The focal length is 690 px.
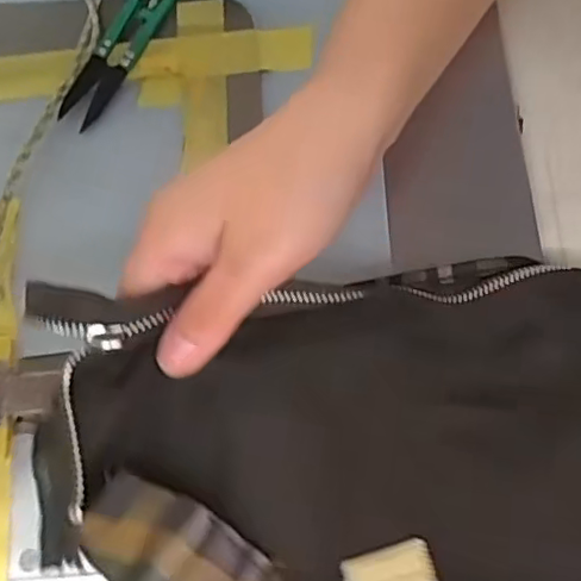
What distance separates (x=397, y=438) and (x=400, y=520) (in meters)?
0.03

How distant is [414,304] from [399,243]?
20.4 centimetres

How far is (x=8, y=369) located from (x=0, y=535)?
0.07 meters

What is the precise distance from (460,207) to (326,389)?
0.795ft

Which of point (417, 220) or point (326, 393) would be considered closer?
point (326, 393)

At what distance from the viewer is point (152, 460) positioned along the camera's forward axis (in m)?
0.26

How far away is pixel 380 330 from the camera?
281 millimetres

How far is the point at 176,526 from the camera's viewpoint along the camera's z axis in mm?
263

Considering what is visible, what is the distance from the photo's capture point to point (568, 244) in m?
0.32

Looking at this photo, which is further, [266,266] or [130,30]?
[130,30]

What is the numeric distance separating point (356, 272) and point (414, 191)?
0.17 meters

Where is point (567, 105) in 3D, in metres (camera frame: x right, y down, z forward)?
(0.139, -0.093, 0.327)

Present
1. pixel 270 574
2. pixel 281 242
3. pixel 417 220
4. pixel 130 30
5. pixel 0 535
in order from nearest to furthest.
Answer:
pixel 281 242, pixel 270 574, pixel 0 535, pixel 130 30, pixel 417 220

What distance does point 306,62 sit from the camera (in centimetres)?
34.2

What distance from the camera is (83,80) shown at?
0.35m

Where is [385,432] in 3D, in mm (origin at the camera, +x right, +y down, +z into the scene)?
(39, 56, 280)

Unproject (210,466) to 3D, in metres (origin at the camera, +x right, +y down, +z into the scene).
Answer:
(-0.029, 0.064, 0.266)

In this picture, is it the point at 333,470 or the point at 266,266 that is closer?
the point at 266,266

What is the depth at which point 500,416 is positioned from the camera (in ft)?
0.93

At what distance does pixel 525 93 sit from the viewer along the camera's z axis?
12.84 inches

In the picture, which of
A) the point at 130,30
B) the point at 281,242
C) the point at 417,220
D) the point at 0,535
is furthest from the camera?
the point at 417,220

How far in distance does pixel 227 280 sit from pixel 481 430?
12.5cm

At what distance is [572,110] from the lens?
327 millimetres
